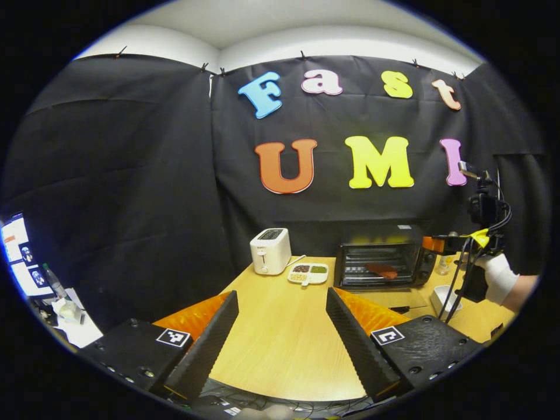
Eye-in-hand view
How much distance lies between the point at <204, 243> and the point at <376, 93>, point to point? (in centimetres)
122.7
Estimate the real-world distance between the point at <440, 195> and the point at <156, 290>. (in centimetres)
140.0
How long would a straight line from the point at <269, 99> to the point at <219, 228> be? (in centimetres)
80.3
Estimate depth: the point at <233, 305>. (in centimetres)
12.8
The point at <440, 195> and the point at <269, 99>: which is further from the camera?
point at <269, 99>
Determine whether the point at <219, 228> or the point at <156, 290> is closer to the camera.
point at <156, 290>
